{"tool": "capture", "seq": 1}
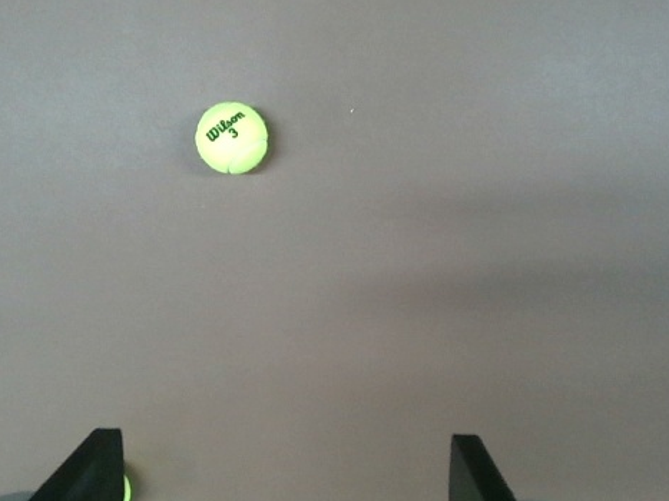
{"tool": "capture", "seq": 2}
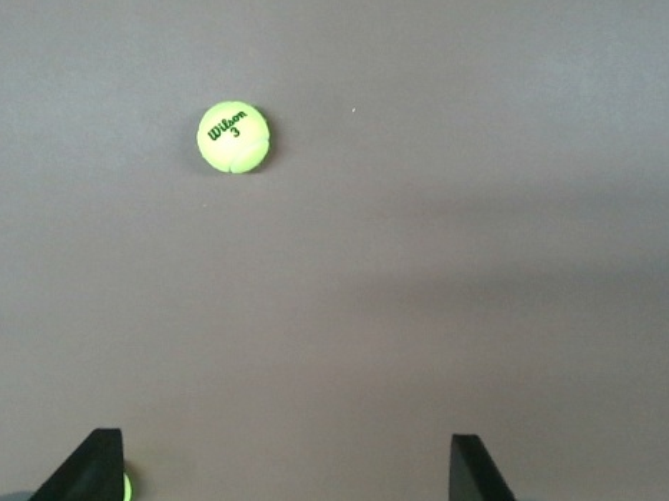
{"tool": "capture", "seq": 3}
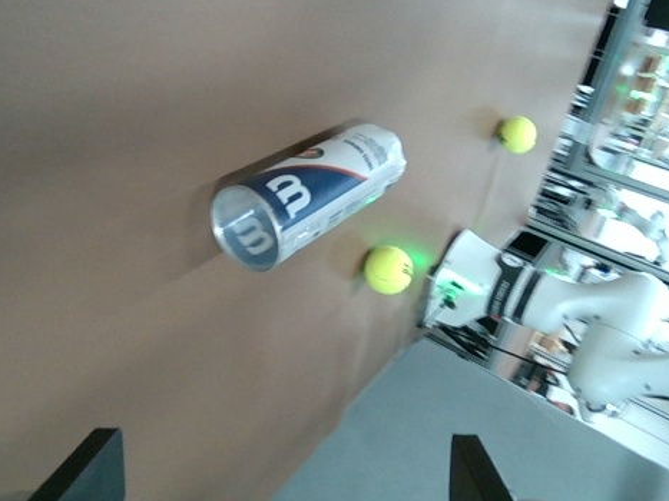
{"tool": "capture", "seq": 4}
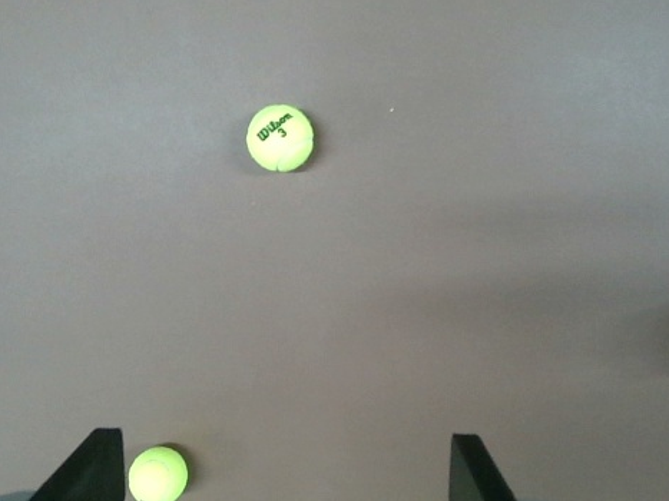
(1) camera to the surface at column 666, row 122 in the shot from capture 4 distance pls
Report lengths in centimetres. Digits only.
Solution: 60
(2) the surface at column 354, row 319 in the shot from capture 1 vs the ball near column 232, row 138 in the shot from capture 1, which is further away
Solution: surface at column 354, row 319 in the shot from capture 1
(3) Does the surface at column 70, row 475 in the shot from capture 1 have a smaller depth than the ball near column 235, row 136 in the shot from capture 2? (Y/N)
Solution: Y
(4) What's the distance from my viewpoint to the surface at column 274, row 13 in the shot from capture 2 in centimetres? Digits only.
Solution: 55
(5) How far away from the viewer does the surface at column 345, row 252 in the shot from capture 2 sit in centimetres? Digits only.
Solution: 60
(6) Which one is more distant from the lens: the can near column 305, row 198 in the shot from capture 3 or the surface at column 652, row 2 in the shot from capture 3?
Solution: surface at column 652, row 2 in the shot from capture 3
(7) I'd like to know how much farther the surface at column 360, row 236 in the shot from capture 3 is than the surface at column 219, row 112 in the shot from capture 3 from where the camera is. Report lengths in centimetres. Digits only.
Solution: 31
